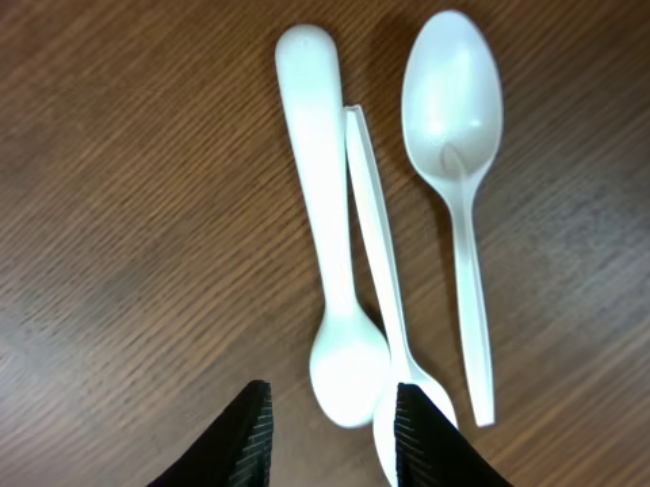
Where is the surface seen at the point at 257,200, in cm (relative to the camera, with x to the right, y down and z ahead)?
(-2.6, -1.6, 16.9)

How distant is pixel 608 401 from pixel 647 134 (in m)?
0.119

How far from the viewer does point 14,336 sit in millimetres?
171

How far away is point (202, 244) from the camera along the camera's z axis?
0.559 feet

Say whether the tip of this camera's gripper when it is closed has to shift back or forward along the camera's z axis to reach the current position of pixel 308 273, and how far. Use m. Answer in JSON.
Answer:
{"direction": "forward", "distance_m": 0.081}

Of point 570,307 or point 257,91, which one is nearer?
point 257,91

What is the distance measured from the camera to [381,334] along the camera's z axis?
0.583ft

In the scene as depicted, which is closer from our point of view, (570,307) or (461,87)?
(461,87)

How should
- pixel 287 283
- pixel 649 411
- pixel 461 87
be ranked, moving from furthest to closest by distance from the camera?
1. pixel 649 411
2. pixel 287 283
3. pixel 461 87

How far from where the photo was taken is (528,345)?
0.189 metres

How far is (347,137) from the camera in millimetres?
164

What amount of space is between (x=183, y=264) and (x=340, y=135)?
7.8 cm

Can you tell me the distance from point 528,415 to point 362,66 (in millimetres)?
167

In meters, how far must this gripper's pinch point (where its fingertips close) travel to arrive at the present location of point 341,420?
0.097

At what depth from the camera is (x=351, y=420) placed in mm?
184

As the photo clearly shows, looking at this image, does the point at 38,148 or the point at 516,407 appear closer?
the point at 38,148

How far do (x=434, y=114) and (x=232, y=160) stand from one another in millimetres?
76

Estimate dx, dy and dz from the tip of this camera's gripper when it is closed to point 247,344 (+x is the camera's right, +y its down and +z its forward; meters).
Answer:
(-0.033, 0.006, 0.084)

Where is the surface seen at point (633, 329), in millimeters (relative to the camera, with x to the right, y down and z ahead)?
(137, 38, 192)

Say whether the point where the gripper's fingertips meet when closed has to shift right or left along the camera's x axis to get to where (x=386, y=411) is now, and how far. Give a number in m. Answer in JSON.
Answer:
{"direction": "right", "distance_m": 0.024}

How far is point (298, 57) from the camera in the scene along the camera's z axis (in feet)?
0.508

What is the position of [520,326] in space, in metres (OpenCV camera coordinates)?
(0.084, 0.036, 0.187)

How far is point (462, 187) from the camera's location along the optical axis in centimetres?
16.5

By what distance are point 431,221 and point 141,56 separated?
0.407 feet

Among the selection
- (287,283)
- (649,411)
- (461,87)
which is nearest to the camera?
(461,87)

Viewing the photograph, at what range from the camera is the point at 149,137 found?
6.37 inches

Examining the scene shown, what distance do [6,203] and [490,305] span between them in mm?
193
